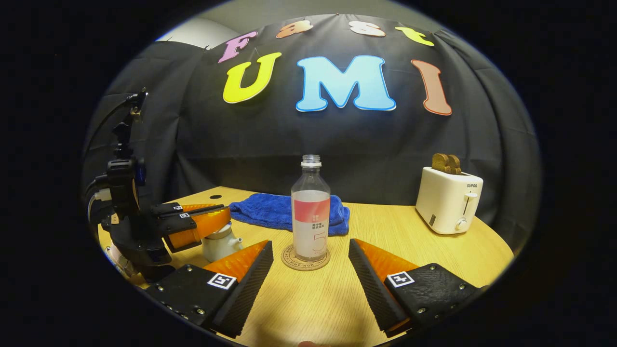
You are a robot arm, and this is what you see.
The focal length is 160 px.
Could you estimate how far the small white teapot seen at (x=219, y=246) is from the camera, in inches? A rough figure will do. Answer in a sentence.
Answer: In this image, the depth of the small white teapot seen at (x=219, y=246) is roughly 7 inches.
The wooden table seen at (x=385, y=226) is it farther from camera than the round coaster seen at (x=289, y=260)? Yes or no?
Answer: Yes
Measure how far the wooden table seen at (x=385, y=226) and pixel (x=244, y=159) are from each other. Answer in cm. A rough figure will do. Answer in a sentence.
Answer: A straight line from the wooden table seen at (x=385, y=226) to pixel (x=244, y=159) would be 60 centimeters long.
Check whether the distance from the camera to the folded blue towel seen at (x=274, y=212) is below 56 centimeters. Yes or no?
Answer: Yes
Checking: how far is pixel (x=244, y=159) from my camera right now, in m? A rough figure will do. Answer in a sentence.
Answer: Pixel (x=244, y=159) has a depth from the camera of 0.63 meters.
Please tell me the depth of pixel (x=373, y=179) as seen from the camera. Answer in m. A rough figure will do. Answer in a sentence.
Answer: The camera sees pixel (x=373, y=179) at a depth of 0.47 meters.
